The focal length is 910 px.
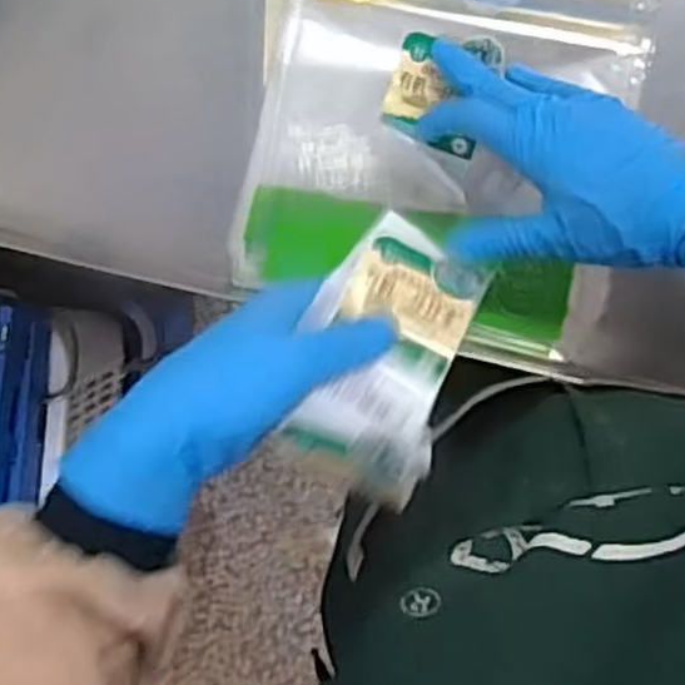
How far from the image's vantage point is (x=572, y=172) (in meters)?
0.449

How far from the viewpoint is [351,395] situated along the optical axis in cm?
43.7

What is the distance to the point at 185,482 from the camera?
1.361ft

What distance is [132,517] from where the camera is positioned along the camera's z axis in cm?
39.9

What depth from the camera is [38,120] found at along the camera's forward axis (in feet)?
3.298

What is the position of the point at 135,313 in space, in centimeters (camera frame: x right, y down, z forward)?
(-26.5, -4.1, 116.5)

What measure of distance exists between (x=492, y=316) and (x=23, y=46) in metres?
0.676

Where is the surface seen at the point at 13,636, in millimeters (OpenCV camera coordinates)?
(-130, 112, 379)

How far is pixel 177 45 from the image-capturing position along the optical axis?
3.327ft

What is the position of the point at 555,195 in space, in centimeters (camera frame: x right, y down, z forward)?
(10.6, -7.4, 45.1)

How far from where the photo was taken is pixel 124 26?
992mm

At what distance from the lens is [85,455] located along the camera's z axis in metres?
0.396

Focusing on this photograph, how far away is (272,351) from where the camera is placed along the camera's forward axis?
1.417 feet

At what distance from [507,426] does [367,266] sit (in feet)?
0.363
